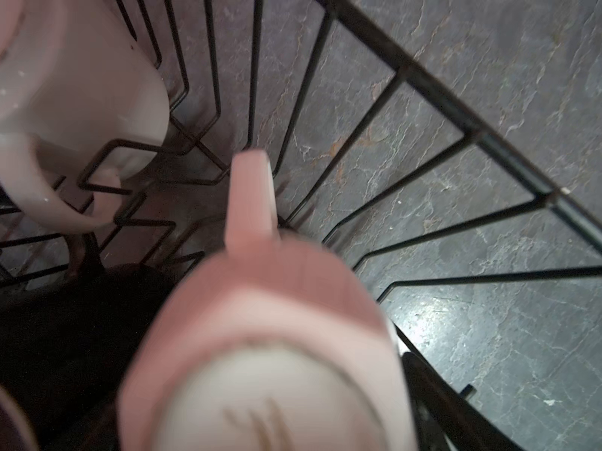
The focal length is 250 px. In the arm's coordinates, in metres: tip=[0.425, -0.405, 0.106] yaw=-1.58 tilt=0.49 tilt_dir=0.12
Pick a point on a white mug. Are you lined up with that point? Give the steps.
White mug: pixel (40, 80)
Where the gripper would land: (285, 301)
Offset right in the image: about -0.077 m
Offset up in the image: about 0.094 m
Image right, in the arm's axes = (cos(yaw), sin(yaw)) = (cos(-1.58), sin(-1.58)) = (-0.009, -1.000)
Image up, in the arm's axes = (-sin(yaw), cos(yaw)) = (1.000, -0.009)
Move = offset right * image right + offset up * image up = -0.077 * (-0.009, -1.000) + 0.094 * (1.000, -0.009) = (0.095, 0.076) m
Goal = tip + move = (0.425, -0.405) + (0.095, 0.076) = (0.520, -0.329) m
Distance to move = sqrt(0.095^2 + 0.076^2) = 0.122 m
Lined up (within 0.02 m)? 0.122 >= 0.02, so no
